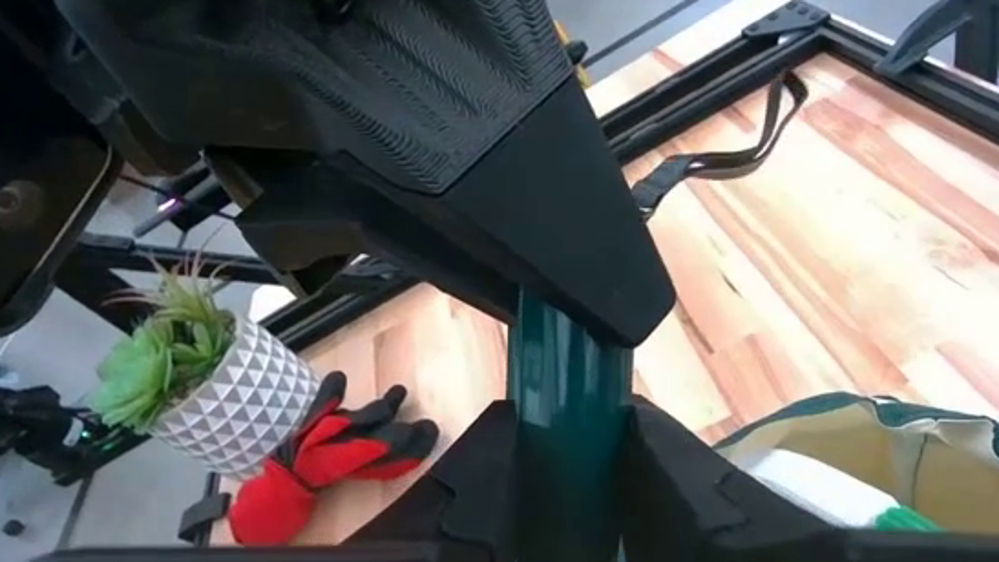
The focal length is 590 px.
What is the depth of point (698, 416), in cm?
39.5
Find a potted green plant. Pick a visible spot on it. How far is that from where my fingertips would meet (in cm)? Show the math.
Where the fingertips would meet: at (559, 423), depth ≈ 10.9 cm
Potted green plant: at (209, 385), depth ≈ 48.2 cm
Ahead = object depth - fingertip depth = 48.2 - 10.9 = 37.3 cm
Right of the fingertips ≈ -25.1 cm
Down from the fingertips ≈ 3.4 cm
Straight-line distance = √(ahead² + right² + down²) = √(37.3² + (-25.1)² + 3.4²) = 45.1 cm
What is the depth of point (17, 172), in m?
0.10
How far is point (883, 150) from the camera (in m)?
0.46
